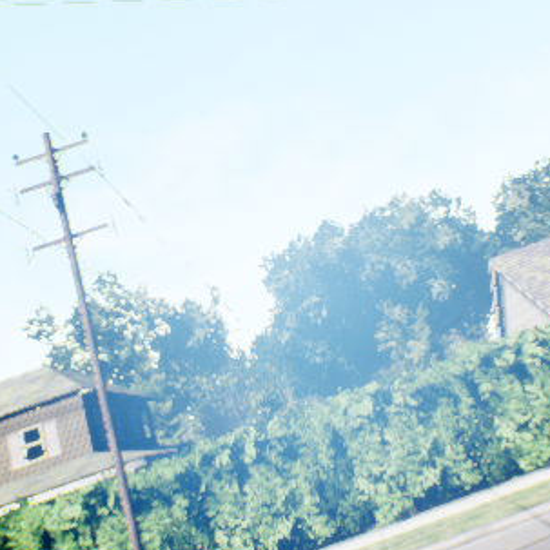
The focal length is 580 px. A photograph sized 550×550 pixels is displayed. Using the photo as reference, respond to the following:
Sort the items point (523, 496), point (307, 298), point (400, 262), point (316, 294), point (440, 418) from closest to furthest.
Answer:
point (523, 496) → point (440, 418) → point (307, 298) → point (316, 294) → point (400, 262)

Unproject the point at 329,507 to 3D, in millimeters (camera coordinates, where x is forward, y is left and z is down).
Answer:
(14336, -1361, 5589)

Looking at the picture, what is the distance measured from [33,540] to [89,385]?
1519 centimetres

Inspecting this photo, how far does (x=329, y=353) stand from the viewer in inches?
2352

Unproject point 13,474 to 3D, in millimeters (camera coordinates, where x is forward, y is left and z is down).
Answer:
(27809, 11880, 9089)

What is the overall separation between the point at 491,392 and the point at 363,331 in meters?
49.2

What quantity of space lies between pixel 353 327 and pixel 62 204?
5488cm

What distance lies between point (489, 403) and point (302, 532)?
5548 mm

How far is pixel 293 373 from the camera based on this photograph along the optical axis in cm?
6737

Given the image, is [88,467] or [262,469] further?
[88,467]

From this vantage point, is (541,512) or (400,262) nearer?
(541,512)

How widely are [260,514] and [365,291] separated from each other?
52713 millimetres

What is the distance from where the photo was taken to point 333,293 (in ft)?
212

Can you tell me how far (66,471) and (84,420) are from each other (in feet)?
8.54

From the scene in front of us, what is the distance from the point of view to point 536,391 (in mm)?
14202

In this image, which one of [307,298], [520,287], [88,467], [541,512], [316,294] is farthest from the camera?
[316,294]

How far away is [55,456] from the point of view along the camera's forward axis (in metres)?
27.8

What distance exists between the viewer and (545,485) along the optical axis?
11.9 metres

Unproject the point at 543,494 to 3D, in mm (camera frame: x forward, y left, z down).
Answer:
(11257, -5224, 4232)

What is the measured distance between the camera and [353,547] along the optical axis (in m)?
12.9

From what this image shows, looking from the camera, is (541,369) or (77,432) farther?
(77,432)

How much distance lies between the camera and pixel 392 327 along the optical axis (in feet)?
129

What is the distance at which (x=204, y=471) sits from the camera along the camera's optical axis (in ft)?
48.4
